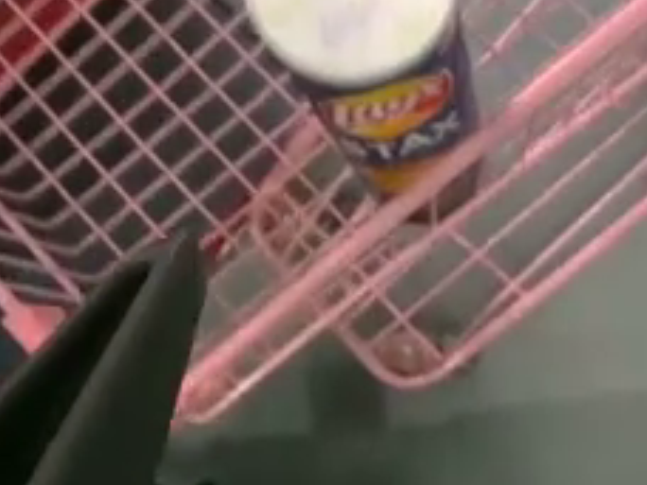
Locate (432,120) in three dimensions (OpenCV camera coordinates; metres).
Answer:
(0.043, -0.046, 0.360)

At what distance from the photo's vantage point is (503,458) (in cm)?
110.1

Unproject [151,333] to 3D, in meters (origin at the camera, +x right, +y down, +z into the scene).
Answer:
(-0.019, 0.011, 0.111)

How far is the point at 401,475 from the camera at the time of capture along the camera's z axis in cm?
113.6

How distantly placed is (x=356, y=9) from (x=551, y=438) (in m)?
0.873

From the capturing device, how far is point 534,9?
3.586 feet

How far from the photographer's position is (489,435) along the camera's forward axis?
3.639 feet

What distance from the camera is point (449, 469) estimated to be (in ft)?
3.671

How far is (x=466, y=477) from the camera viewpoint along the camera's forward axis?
1112mm

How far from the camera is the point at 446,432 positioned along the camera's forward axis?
3.692 feet

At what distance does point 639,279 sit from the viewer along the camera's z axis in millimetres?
1070

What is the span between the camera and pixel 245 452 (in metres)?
1.192

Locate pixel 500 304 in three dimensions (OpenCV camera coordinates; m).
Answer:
(0.206, 0.075, 1.062)
